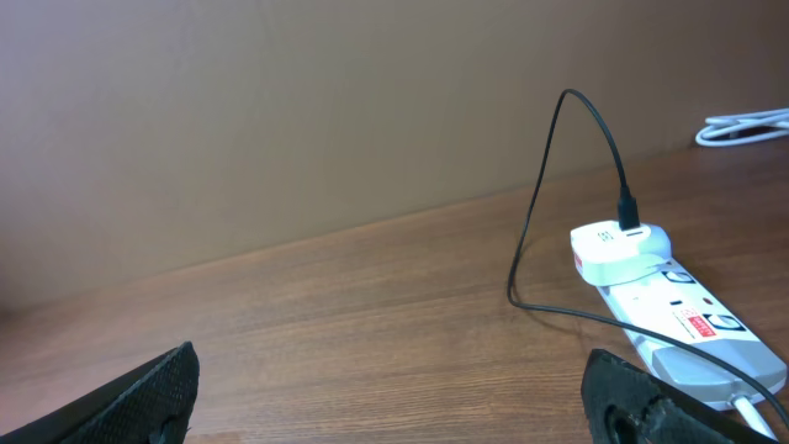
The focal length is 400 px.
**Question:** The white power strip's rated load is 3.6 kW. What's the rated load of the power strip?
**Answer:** It's rated for 3.6 kW.

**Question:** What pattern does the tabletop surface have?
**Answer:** It has a brown wood-grain pattern.

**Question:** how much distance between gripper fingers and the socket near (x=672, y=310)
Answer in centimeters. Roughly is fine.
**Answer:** ~28 cm.

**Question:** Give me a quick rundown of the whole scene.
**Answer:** A white power strip sits on a brown wood-look surface at the right, with a white charger plugged in and a black cable running out of it. A bundled white cable lies further back near a plain beige-brown wall. Two black gripper fingers poke in at the bottom edge, and the middle of the surface is clear.

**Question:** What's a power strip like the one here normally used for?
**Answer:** It's for powering several plug-in devices from one wall outlet.

